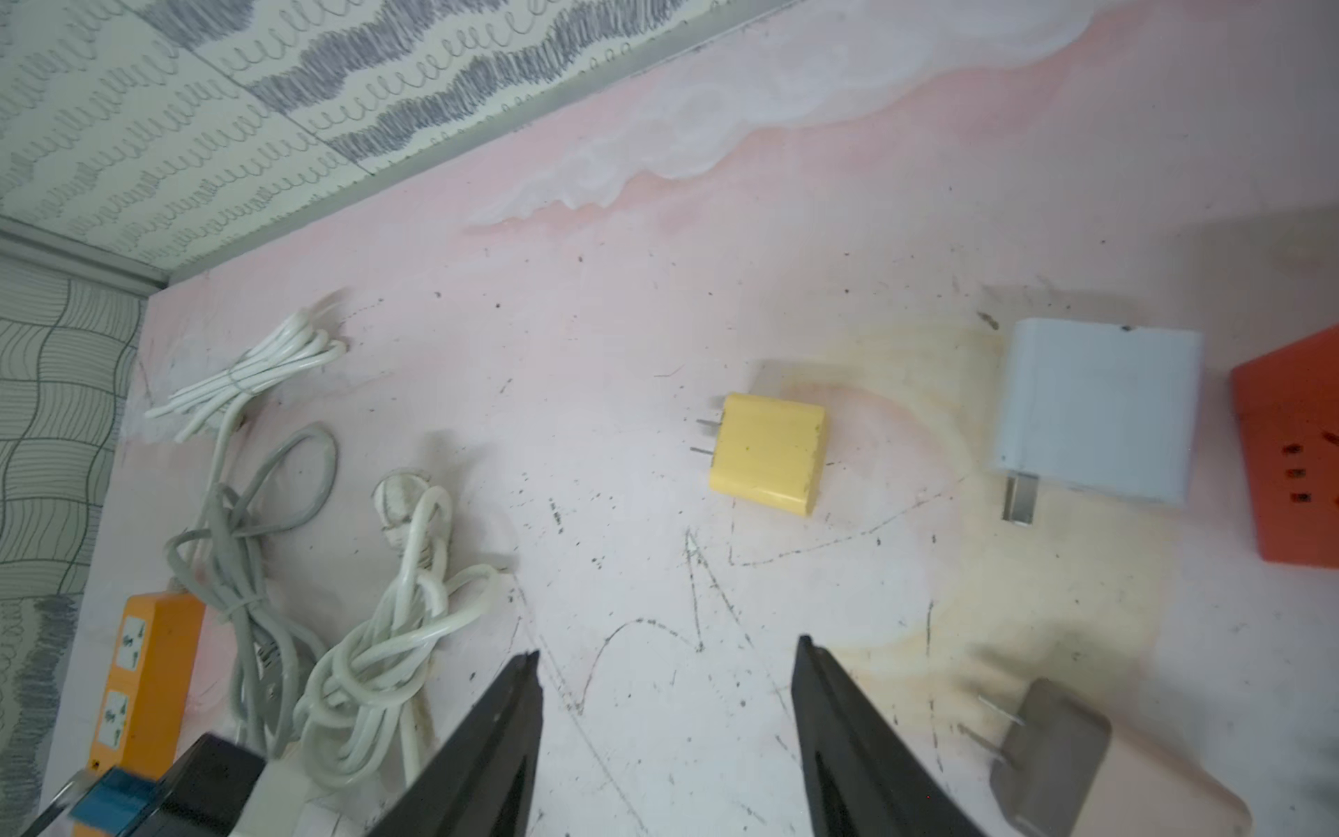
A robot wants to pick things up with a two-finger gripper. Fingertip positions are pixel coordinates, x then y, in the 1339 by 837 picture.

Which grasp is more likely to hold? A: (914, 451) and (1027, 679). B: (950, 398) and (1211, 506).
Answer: B

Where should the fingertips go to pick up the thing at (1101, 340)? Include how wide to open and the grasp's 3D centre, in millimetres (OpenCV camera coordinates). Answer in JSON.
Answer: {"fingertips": [[954, 418], [1206, 456]], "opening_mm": 71, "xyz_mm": [146, 8, 168]}

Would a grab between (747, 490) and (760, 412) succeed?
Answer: No

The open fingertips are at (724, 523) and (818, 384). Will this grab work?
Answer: Yes

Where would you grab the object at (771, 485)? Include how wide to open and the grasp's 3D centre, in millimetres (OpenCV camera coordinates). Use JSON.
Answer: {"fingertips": [[708, 438], [849, 475]], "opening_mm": 64, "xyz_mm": [50, 19, 210]}

